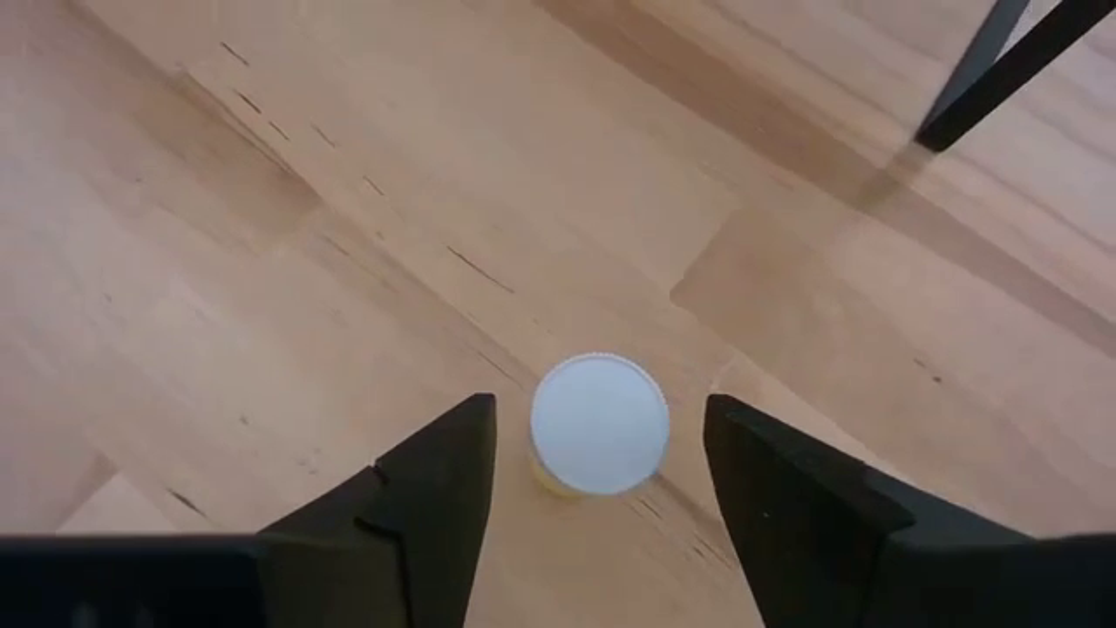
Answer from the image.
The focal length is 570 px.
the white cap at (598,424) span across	2.4cm
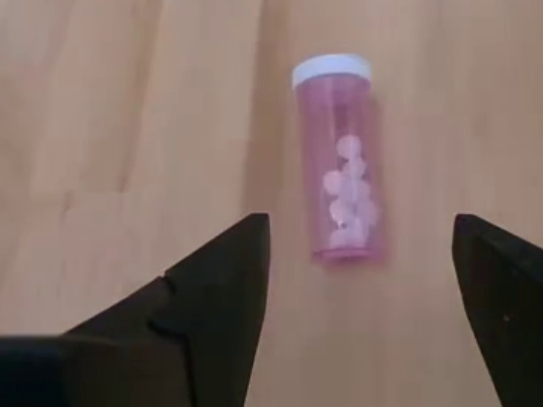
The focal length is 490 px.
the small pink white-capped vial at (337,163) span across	2.5cm
